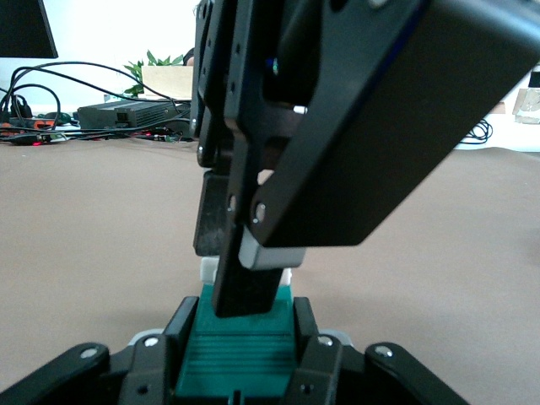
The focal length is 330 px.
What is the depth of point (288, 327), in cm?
13.6
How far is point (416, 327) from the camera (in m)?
0.18
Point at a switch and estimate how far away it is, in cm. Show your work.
Location: (235, 354)
Edge pixels: (186, 345), (294, 342)
Span in the image = sqrt((294 - 186)**2 + (345 - 342)**2) = 108 px
Physical span ~ 4.2 cm
Depth = focal length * physical span / span in the image = 330 * 4.2 / 108 = 12.8 cm
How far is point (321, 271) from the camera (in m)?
0.23
